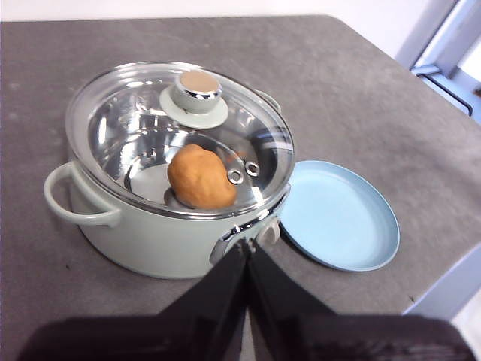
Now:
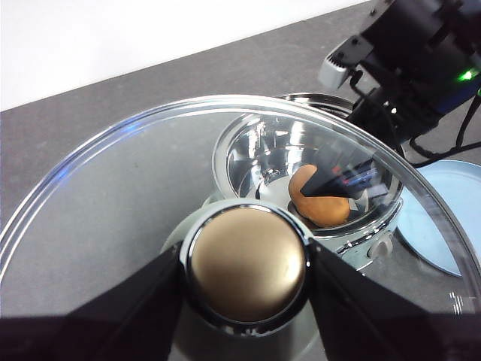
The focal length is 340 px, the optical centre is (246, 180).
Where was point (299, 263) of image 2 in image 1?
moved
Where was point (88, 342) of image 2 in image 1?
on the gripper
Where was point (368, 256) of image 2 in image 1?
hidden
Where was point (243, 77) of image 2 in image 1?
[117, 55]
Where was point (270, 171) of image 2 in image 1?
[145, 154]
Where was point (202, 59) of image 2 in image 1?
[65, 28]
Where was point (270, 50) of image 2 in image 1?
[149, 36]
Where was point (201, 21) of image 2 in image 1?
out of view
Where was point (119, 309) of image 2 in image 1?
on the gripper
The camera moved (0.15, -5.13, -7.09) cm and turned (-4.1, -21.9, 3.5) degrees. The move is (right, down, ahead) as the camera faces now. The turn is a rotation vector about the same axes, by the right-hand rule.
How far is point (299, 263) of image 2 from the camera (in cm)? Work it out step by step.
Match in image 1: it moved, so can't triangulate
Estimated depth ≈ 10.7 cm
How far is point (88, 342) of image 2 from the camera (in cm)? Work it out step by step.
Match in image 1: it moves with the camera, so can't triangulate
Estimated depth ≈ 6.2 cm
